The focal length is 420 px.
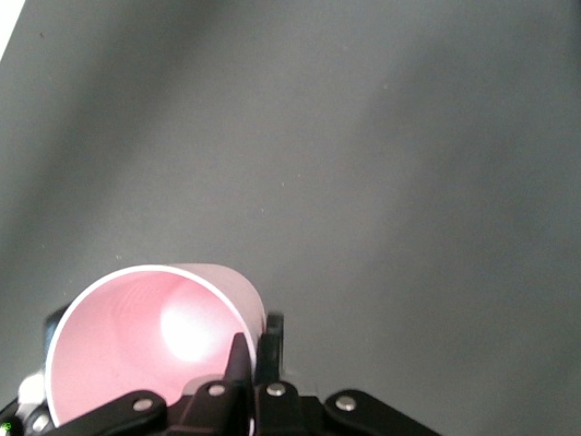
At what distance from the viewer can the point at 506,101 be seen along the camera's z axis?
1.572ft

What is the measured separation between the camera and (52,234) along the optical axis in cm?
55.9

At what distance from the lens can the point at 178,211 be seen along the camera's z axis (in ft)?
1.767

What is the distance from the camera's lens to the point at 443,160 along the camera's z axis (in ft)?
1.642

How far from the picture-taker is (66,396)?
0.481 feet

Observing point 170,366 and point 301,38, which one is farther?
point 301,38

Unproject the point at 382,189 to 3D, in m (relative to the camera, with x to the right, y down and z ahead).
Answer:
(0.111, -0.034, 0.515)

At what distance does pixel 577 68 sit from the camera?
1.528 feet

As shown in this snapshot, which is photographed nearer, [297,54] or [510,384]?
[297,54]

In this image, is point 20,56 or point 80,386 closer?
point 80,386

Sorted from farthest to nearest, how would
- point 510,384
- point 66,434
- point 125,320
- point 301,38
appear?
point 510,384 → point 301,38 → point 125,320 → point 66,434

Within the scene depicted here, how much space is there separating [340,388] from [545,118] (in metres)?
0.425

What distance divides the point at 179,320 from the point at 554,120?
1.551ft

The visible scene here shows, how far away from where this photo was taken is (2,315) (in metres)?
0.599

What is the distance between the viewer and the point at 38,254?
0.568 meters

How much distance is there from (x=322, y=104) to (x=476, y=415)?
0.469 m

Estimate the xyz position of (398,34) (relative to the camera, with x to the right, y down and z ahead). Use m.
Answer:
(0.119, -0.203, 0.468)

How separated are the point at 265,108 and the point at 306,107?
0.048 m

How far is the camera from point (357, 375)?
58.3 centimetres

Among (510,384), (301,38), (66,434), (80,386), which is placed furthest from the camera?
(510,384)

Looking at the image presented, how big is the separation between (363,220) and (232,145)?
0.185 meters

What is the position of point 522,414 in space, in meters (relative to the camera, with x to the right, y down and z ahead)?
(0.315, 0.267, 0.581)

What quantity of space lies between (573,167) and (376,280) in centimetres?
26.2
